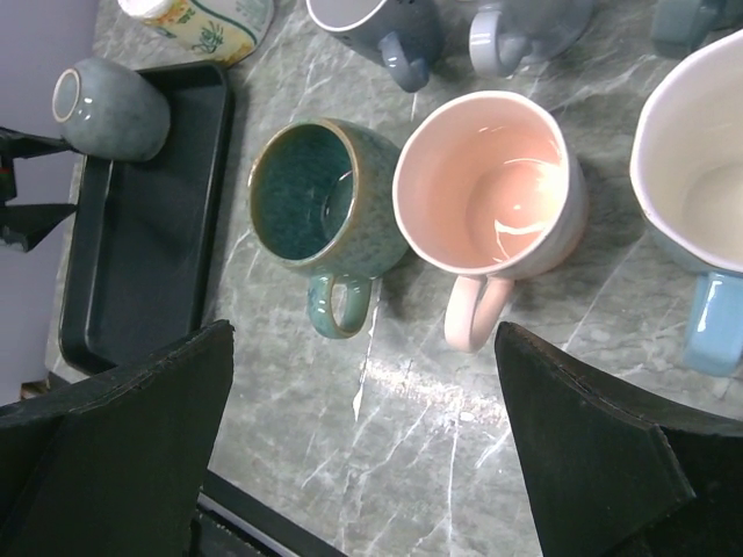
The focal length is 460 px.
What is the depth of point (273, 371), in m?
0.394
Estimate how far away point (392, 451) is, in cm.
32.9
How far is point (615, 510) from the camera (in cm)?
7.3
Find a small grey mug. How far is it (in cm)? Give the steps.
Pixel: (112, 115)
Edges: (96, 156), (125, 68)
Size in pixels = √((125 - 96)² + (156 - 68)²) = 93 px
Real size ≈ 9.6 cm
Distance from the camera = focal length × real size / size in pixels = 460 × 9.6 / 93 = 47.5 cm
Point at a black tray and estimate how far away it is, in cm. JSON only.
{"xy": [145, 221], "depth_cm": 50.7}
